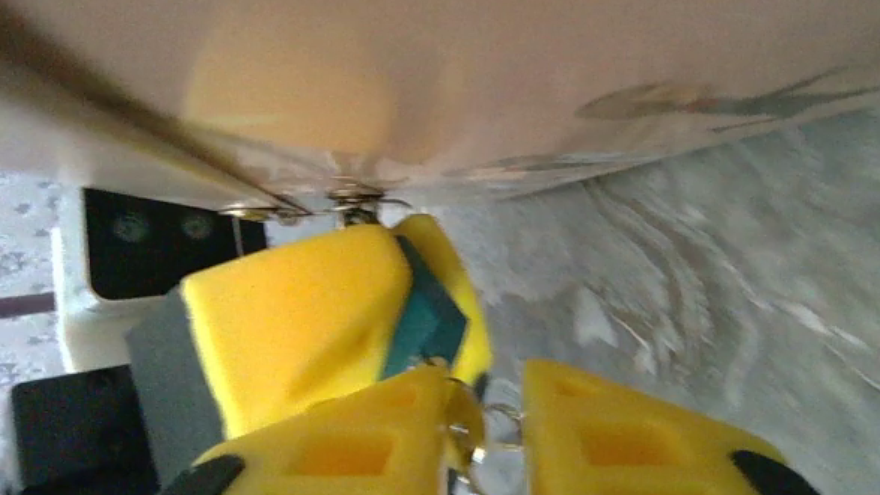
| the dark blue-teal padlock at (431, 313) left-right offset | 0.009m left |
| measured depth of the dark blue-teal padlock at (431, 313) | 0.098m |
